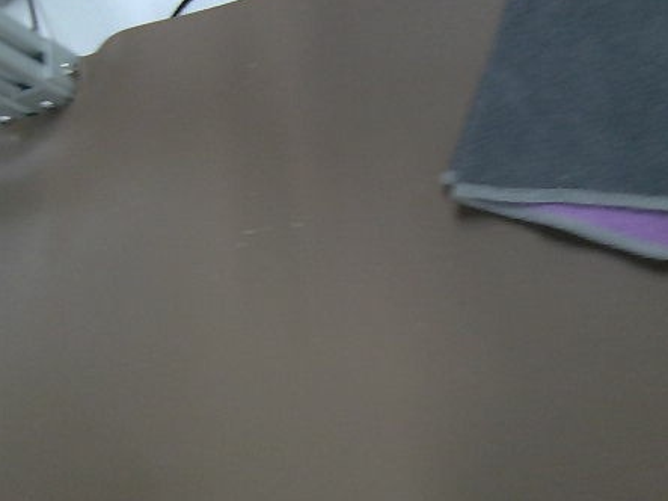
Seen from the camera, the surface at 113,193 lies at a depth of 411 mm.
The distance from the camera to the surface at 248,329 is 358 mm.
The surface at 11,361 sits 419 mm from the camera.
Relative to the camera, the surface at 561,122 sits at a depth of 304 mm.
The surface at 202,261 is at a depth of 378 mm.
